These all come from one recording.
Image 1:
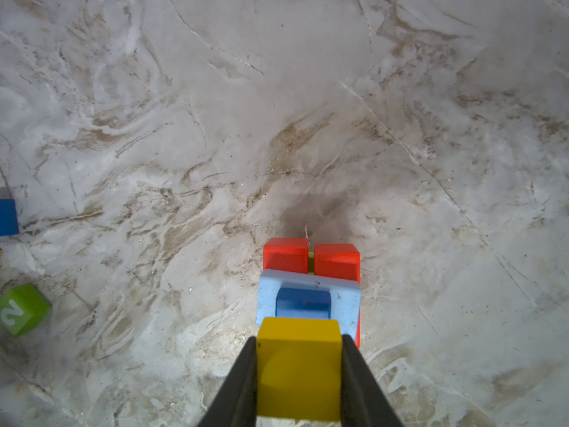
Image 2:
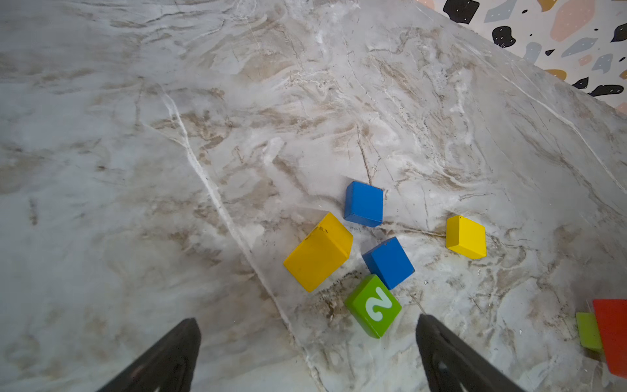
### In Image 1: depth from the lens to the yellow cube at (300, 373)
86 millimetres

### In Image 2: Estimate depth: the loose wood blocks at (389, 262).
177 millimetres

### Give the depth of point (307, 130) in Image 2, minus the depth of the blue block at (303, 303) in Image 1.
87 millimetres

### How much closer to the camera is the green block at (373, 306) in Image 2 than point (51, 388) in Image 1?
79 millimetres

